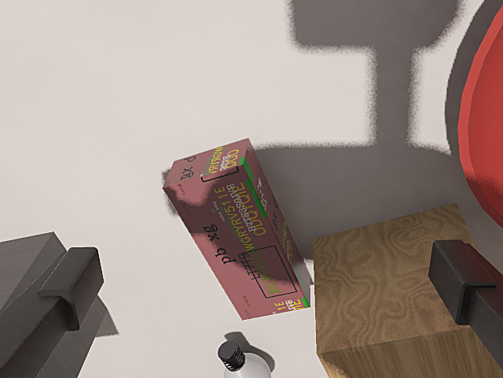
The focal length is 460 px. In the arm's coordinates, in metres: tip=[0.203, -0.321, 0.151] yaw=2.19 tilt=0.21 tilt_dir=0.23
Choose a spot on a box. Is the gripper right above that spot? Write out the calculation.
Box: pixel (240, 229)
Where the gripper would land: (275, 136)
Offset right in the picture: about -0.013 m
Offset up in the picture: about -0.031 m
Picture right, in the arm's axes = (cos(yaw), sin(yaw)) = (cos(2.19), sin(2.19)) = (-0.580, 0.814)
Picture up, in the arm's axes = (-sin(yaw), cos(yaw)) = (-0.814, -0.580)
Move = offset right * picture right + offset up * picture up = -0.013 * (-0.580, 0.814) + (-0.031) * (-0.814, -0.580) = (0.033, 0.007) m
Goal = tip + move = (0.203, -0.321) + (0.033, 0.007) = (0.236, -0.314) m
Distance to move = sqrt(0.033^2 + 0.007^2) = 0.034 m
Lined up (within 0.02 m)? 0.034 >= 0.02, so no
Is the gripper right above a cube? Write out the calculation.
Cube: pixel (392, 302)
Where the gripper would land: (275, 136)
Offset right in the picture: about 0.045 m
Offset up in the picture: about -0.042 m
Picture right, in the arm's axes = (cos(yaw), sin(yaw)) = (cos(2.19), sin(2.19)) = (-0.580, 0.814)
Picture up, in the arm's axes = (-sin(yaw), cos(yaw)) = (-0.814, -0.580)
Move = offset right * picture right + offset up * picture up = 0.045 * (-0.580, 0.814) + (-0.042) * (-0.814, -0.580) = (0.008, 0.061) m
Goal = tip + move = (0.203, -0.321) + (0.008, 0.061) = (0.211, -0.260) m
Distance to move = sqrt(0.008^2 + 0.061^2) = 0.062 m
Lined up (within 0.02 m)? 0.062 >= 0.02, so no
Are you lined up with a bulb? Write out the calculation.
Bulb: pixel (242, 362)
Where the gripper would land: (275, 136)
Offset right in the picture: about -0.018 m
Offset up in the picture: about -0.129 m
Picture right, in the arm's axes = (cos(yaw), sin(yaw)) = (cos(2.19), sin(2.19)) = (-0.580, 0.814)
Picture up, in the arm's axes = (-sin(yaw), cos(yaw)) = (-0.814, -0.580)
Move = offset right * picture right + offset up * picture up = -0.018 * (-0.580, 0.814) + (-0.129) * (-0.814, -0.580) = (0.115, 0.060) m
Goal = tip + move = (0.203, -0.321) + (0.115, 0.060) = (0.318, -0.261) m
Distance to move = sqrt(0.115^2 + 0.060^2) = 0.130 m
Lined up (within 0.02 m)? 0.130 >= 0.02, so no
